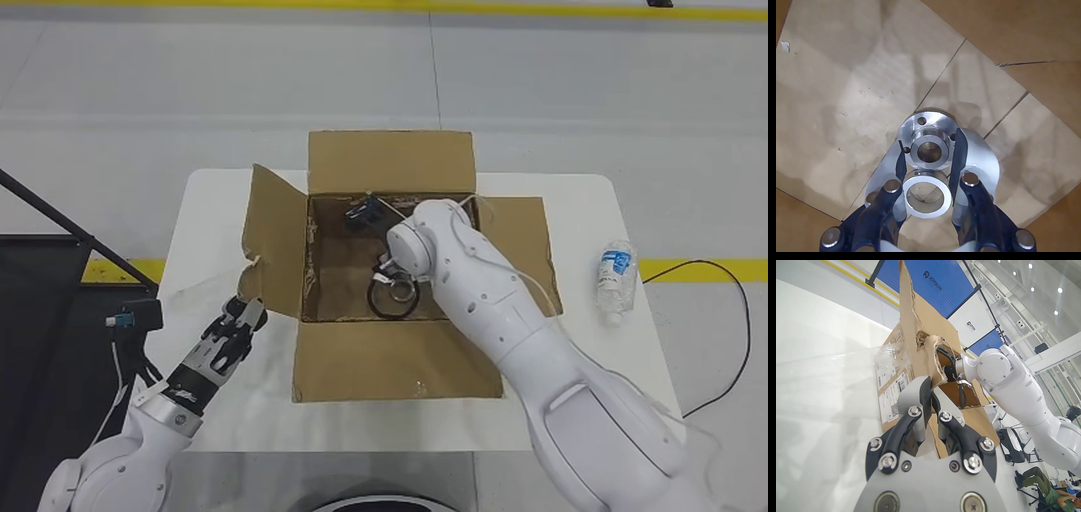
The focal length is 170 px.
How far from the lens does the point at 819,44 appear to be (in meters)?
0.14

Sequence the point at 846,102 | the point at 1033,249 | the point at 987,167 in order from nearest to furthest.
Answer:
the point at 1033,249 → the point at 987,167 → the point at 846,102

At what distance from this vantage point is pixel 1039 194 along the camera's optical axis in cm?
16.5

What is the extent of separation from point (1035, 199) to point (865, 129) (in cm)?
18.1

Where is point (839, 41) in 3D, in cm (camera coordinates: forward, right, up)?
(14.3, -7.3, 6.6)

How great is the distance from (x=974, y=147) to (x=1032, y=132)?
0.281ft

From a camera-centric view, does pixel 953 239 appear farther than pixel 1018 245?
Yes

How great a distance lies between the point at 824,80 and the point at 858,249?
0.456ft

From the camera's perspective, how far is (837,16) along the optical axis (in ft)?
0.46

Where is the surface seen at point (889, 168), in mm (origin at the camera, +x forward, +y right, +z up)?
(100, -23, -26)

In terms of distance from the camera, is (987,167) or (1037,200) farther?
(1037,200)

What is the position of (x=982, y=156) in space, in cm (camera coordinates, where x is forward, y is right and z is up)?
(9.7, 3.0, -1.9)

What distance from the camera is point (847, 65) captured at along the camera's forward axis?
0.486 feet

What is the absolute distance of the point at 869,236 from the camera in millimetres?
62

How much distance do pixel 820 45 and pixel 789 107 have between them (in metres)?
0.06

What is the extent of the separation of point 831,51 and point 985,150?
0.14 m

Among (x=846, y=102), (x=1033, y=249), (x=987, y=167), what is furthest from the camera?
(x=846, y=102)

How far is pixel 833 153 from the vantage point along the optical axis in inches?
6.63

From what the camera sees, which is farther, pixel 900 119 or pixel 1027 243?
pixel 900 119

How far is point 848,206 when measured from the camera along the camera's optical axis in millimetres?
182

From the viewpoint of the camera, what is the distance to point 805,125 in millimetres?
162

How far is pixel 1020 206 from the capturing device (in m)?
0.17

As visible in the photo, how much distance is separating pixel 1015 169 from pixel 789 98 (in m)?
0.22
